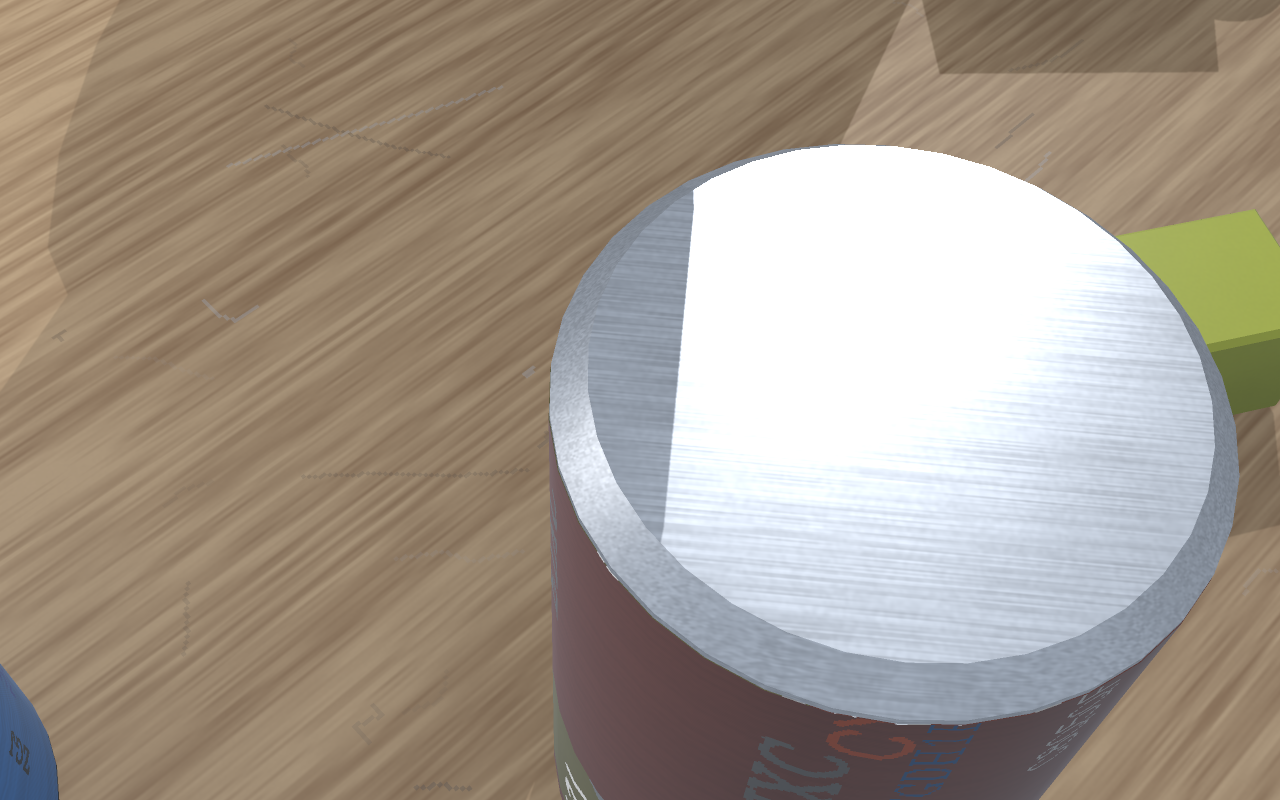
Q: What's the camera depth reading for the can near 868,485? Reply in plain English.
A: Judging by eye, the can near 868,485 is 0.146 m from the camera.
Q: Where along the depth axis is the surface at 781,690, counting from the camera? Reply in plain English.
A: From where the picture was taken, the surface at 781,690 is about 0.138 m away.
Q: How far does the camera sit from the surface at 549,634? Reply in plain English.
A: The surface at 549,634 is at a depth of 0.255 m.
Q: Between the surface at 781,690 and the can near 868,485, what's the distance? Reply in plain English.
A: The distance from the surface at 781,690 to the can near 868,485 is 0.023 m.
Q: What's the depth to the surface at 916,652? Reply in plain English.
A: The surface at 916,652 lies at roughly 0.136 m from the camera.
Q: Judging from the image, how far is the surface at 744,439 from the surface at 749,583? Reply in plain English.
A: The surface at 744,439 and the surface at 749,583 are 0.016 m apart.
